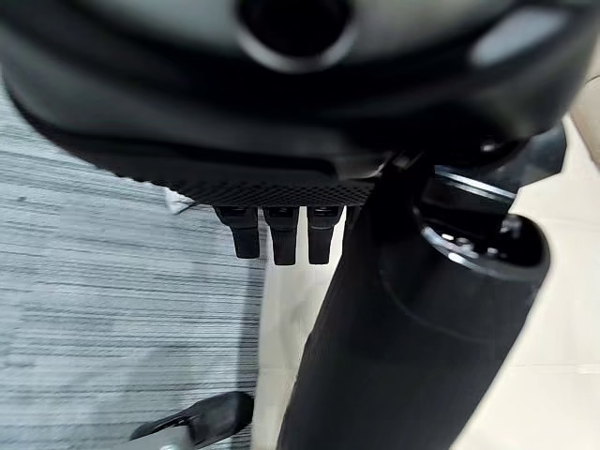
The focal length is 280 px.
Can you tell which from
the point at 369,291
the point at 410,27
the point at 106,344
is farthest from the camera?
the point at 106,344

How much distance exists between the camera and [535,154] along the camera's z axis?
0.062 metres

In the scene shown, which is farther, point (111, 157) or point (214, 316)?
point (214, 316)

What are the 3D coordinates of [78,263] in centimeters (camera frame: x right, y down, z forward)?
(-49.9, 5.9, 60.2)

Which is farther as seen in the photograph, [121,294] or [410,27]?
[121,294]

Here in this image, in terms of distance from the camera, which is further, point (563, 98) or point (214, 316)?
point (214, 316)

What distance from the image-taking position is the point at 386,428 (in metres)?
0.086

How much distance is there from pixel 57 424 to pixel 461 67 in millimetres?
777

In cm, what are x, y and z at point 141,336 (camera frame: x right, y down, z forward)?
(-35.8, 20.7, 59.1)

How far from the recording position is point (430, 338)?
68mm

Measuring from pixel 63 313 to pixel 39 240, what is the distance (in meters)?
0.166

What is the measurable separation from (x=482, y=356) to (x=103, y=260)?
737mm

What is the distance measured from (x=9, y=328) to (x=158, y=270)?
0.280 metres

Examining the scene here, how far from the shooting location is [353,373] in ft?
0.274

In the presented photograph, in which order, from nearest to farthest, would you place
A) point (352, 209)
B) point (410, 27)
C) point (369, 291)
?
point (410, 27) → point (369, 291) → point (352, 209)

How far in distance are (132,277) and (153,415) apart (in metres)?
0.280

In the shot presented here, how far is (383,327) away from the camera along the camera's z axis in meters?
0.072

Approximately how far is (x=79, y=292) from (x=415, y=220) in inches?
29.12

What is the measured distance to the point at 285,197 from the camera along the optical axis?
0.282 feet

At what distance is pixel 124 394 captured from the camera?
0.553 m

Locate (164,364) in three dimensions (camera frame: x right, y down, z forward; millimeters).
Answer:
(-308, 265, 588)

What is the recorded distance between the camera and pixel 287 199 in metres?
0.088

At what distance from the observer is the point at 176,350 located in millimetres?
600
